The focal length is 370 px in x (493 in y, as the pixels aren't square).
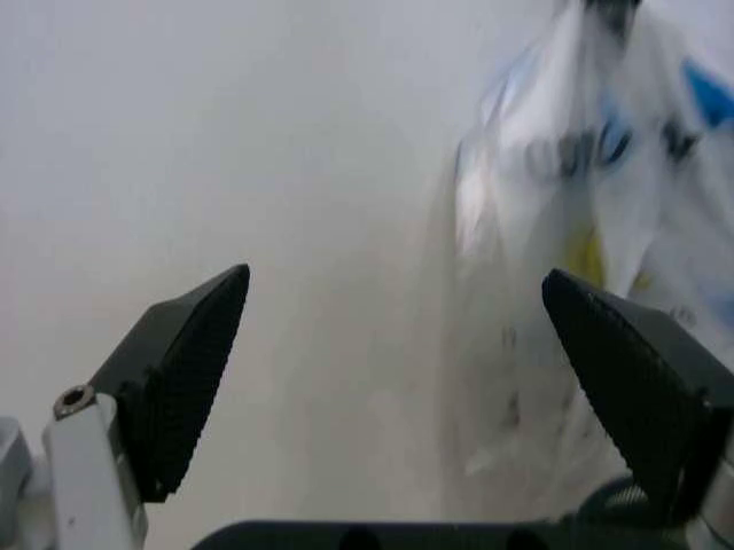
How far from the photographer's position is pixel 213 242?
394 millimetres

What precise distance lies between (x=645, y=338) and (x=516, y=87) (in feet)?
1.115

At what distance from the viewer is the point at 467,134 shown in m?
0.386

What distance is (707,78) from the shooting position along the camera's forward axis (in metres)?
0.399

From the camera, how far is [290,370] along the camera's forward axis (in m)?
0.433

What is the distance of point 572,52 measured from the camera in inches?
14.77

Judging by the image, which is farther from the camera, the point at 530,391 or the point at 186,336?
the point at 530,391

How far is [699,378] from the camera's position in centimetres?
7.5

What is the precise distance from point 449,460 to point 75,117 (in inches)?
19.67

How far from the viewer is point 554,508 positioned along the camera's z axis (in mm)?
500

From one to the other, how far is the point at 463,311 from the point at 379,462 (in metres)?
0.190

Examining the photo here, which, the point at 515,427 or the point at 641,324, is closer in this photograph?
the point at 641,324

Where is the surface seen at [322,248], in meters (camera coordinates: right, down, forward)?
(-0.045, -0.025, 0.411)

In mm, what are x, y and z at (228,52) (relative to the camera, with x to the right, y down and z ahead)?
(-132, -165, 362)

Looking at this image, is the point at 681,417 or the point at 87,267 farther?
the point at 87,267

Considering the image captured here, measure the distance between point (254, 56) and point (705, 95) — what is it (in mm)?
476

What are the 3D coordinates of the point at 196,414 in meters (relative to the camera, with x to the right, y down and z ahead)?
(-0.043, 0.026, 0.095)

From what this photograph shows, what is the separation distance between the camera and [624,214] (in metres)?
0.404

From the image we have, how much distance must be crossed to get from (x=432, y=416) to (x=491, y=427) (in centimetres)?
8.8

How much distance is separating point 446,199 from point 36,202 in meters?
0.418

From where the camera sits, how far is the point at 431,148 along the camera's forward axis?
0.406m
